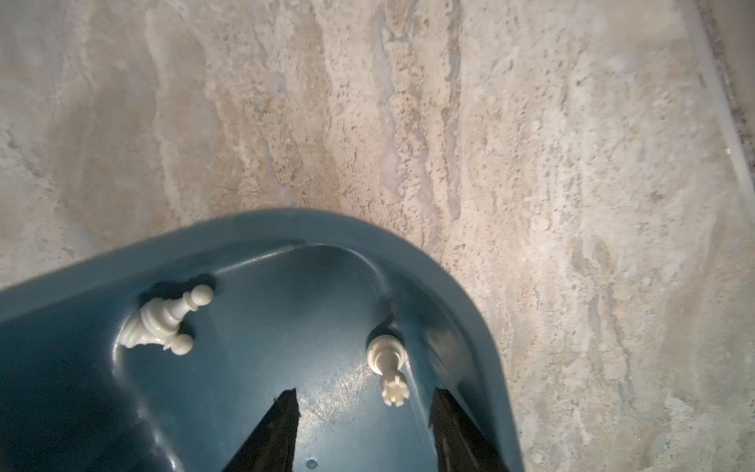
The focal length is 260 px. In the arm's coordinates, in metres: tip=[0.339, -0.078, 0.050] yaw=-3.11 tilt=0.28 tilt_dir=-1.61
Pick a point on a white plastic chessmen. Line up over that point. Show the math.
White plastic chessmen: pixel (386, 353)
Where the gripper would land: (359, 349)
Offset right in the image ≈ 0.012 m
Offset up in the image ≈ 0.002 m
Image right, in the arm's axes = (cos(yaw), sin(yaw)) = (cos(-3.11), sin(-3.11)) = (-1.000, -0.032)
Image up, in the arm's axes = (-sin(yaw), cos(yaw)) = (0.032, -1.000)
Move = offset right × image right + offset up × image up = 0.012 × (-1.000, -0.032) + 0.002 × (0.032, -1.000) = (-0.012, -0.002) m
Target = tip + move = (0.339, -0.078) + (-0.012, -0.002) = (0.327, -0.080) m
Distance to move = √((-0.012)² + (-0.002)²) = 0.012 m
Lined up to begin with (within 0.02 m)? 0.012 < 0.02, so yes
